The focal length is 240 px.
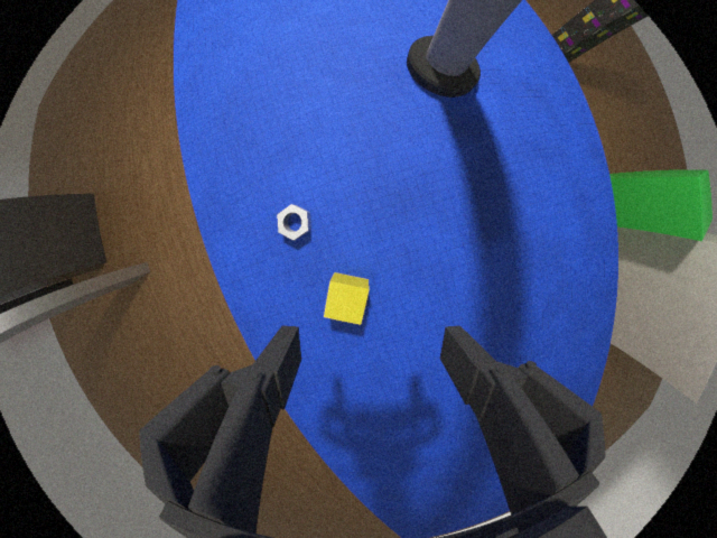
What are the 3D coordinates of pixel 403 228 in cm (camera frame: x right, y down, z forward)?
(4.9, -4.4, 25.2)

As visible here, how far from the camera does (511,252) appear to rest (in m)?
0.255

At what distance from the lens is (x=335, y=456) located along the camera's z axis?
334mm

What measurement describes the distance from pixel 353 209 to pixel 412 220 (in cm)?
6.5

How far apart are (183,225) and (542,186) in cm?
132.7

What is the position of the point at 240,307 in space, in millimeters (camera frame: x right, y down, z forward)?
(-150, 49, 275)

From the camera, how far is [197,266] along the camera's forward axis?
0.995 meters

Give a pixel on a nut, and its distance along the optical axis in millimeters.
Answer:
(285, 222), 243 millimeters

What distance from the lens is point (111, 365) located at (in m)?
1.214

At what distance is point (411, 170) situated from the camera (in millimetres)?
239

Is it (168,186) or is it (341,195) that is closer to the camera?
(341,195)

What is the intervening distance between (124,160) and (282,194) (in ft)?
5.296

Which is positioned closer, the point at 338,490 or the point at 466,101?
the point at 466,101

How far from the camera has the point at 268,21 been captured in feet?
0.623

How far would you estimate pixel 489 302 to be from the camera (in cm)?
26.8

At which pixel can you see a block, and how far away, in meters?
[346,298], 0.230 meters

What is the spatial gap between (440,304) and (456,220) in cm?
9.9

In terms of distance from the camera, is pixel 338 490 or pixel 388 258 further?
pixel 338 490

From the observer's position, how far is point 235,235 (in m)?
0.256
